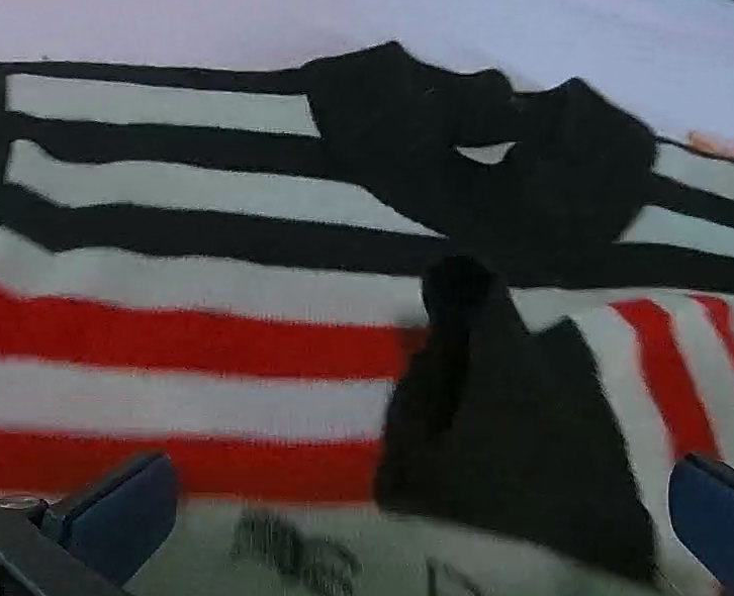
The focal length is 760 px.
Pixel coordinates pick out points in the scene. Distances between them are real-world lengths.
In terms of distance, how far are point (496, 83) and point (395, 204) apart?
94mm

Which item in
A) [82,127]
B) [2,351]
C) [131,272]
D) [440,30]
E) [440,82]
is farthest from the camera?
[440,30]

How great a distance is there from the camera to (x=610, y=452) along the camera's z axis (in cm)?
20.0

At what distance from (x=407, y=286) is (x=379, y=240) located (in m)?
0.019

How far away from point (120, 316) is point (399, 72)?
16.0 cm

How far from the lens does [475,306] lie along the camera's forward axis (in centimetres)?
22.5

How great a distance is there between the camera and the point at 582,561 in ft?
0.604

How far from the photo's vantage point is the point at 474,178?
0.886 feet

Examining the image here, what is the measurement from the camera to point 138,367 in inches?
7.31

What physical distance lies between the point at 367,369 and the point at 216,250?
0.056 m

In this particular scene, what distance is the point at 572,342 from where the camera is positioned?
0.222m

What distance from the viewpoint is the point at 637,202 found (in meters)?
0.287

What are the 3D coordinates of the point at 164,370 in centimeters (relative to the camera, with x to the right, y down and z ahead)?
(-5.2, 1.8, 18.8)

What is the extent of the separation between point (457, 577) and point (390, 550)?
0.018 m

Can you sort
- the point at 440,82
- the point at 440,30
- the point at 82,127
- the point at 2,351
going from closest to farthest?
1. the point at 2,351
2. the point at 82,127
3. the point at 440,82
4. the point at 440,30

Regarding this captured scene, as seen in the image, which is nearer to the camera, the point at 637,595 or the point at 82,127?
the point at 637,595

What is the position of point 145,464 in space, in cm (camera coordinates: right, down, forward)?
(-4.1, 3.1, 13.4)

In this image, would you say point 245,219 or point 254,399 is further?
point 245,219

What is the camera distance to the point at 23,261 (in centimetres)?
19.4

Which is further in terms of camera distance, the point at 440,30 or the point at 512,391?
the point at 440,30

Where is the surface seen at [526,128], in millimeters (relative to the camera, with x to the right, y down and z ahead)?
(64, -68, 295)

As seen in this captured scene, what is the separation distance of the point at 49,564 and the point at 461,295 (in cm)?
16.5

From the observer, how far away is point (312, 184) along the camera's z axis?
9.74 inches
